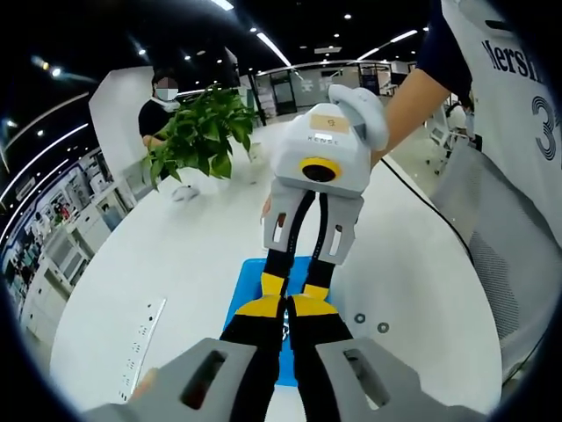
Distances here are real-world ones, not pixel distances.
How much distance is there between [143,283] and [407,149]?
362.8cm

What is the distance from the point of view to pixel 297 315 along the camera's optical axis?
82mm

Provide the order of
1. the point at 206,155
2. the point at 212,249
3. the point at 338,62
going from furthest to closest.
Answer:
the point at 338,62, the point at 206,155, the point at 212,249

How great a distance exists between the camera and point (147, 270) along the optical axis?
0.35 metres

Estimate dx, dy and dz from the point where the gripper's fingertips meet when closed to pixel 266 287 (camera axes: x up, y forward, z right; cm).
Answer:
(-0.6, 3.6, -1.9)

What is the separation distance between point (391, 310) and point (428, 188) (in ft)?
6.93

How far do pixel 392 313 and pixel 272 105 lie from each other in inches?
258.15

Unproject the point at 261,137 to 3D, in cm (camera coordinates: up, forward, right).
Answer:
(49.9, 116.2, -15.5)

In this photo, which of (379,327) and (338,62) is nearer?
(379,327)

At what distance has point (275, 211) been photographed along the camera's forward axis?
0.17 m

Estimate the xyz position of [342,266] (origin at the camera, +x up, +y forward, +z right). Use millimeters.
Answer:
(-87, 279, 94)

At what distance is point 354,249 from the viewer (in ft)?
0.99

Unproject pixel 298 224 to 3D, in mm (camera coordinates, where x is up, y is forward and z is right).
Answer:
(-11, 168, 12)

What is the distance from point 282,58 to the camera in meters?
4.18

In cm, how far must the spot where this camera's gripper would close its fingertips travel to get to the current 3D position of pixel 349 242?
7.1

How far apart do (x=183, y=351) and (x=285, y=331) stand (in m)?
0.17

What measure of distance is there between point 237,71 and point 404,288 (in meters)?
1.96

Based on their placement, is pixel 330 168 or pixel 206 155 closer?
pixel 330 168

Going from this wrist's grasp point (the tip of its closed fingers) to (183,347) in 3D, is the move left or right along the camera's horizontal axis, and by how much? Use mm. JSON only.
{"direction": "left", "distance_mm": 161}

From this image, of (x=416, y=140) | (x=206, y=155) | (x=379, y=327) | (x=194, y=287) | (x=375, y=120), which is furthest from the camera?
(x=416, y=140)

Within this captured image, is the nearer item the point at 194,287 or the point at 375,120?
the point at 375,120

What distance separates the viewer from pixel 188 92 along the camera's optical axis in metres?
4.04

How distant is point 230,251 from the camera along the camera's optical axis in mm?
362

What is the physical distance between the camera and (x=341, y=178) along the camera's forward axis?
0.398ft

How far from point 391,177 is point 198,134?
0.53 meters

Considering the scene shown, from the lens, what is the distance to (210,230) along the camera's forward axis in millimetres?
434

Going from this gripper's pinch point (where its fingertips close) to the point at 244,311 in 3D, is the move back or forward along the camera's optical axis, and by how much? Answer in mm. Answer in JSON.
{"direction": "back", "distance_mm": 31}
